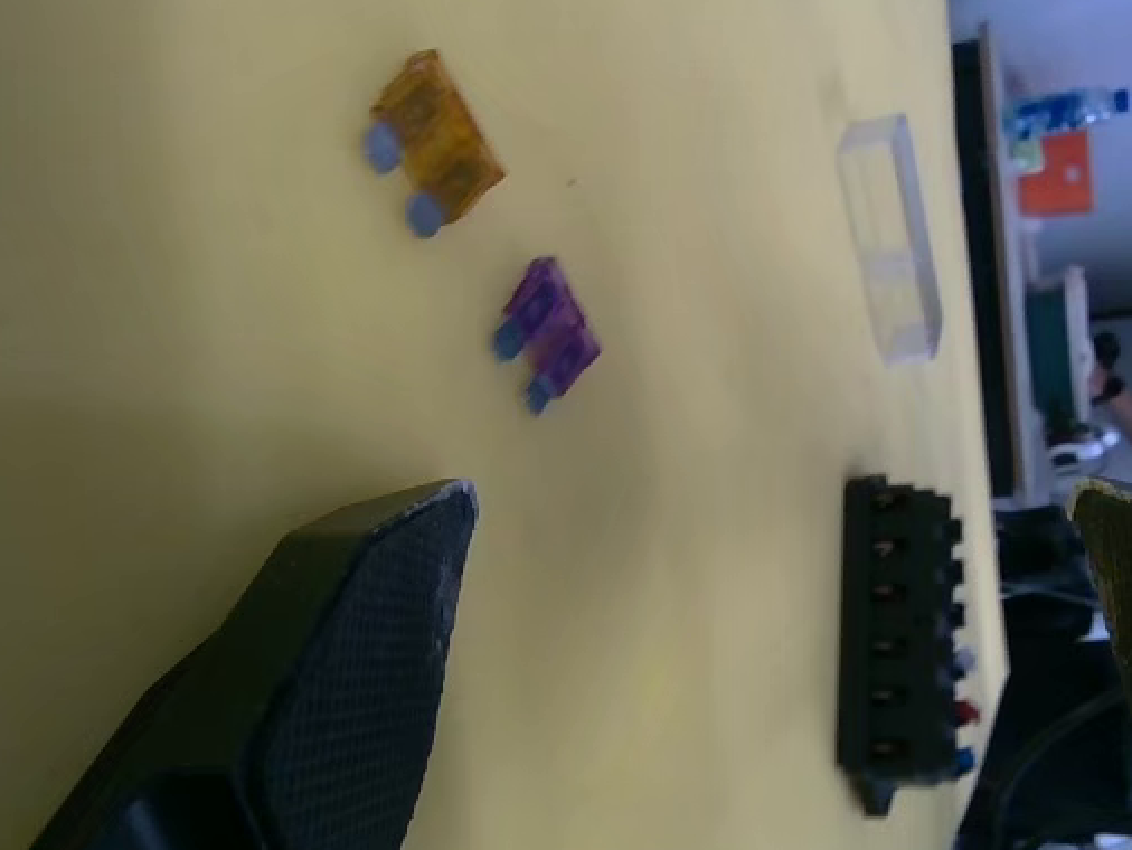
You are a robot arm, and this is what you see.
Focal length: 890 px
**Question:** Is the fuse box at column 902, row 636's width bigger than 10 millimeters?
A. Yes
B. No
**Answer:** A. Yes

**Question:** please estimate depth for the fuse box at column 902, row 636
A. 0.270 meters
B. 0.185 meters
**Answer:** A. 0.270 meters

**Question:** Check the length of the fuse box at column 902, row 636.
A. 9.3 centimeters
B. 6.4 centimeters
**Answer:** A. 9.3 centimeters

